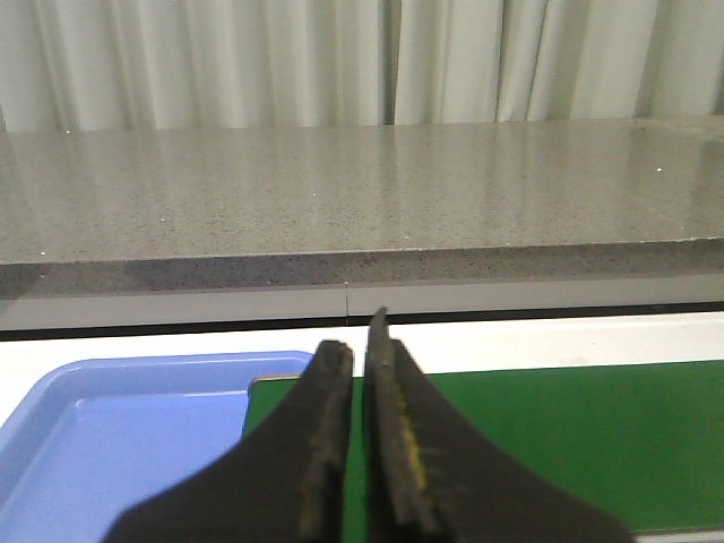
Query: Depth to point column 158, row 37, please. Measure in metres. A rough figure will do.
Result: 1.07 metres, roughly.
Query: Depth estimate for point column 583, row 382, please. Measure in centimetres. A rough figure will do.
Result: Looks like 43 centimetres.
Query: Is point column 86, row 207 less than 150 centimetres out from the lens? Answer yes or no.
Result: yes
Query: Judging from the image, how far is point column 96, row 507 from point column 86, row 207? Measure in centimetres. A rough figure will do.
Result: 44 centimetres or so.
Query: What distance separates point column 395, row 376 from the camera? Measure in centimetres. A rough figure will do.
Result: About 10 centimetres.
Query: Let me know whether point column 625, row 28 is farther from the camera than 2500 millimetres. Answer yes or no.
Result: no
